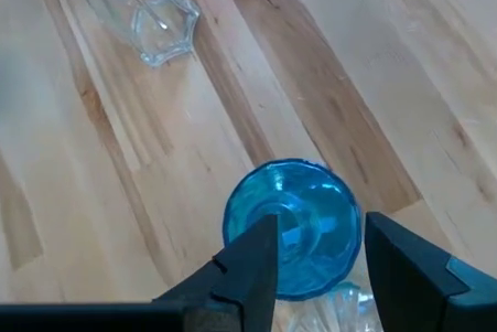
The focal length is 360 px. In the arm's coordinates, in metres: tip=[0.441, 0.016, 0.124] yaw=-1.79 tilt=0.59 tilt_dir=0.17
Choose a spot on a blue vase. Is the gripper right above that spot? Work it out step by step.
Blue vase: pixel (290, 189)
Spot straight below the gripper: (340, 229)
Error right in the image ≈ -0.021 m
Error up in the image ≈ 0.017 m
Image right, in the arm's axes = (cos(yaw), sin(yaw)) = (cos(-1.79), sin(-1.79)) = (-0.217, -0.976)
Image up, in the arm's axes = (-sin(yaw), cos(yaw)) = (0.976, -0.217)
Move = error right × image right + error up × image up = -0.021 × (-0.217, -0.976) + 0.017 × (0.976, -0.217) = (0.021, 0.017) m
Target = tip + move = (0.441, 0.016) + (0.021, 0.017) = (0.462, 0.033) m
Distance to move = √(0.021² + 0.017²) = 0.027 m
Lined up (within 0.02 m)? 0.027 ≥ 0.02, so no
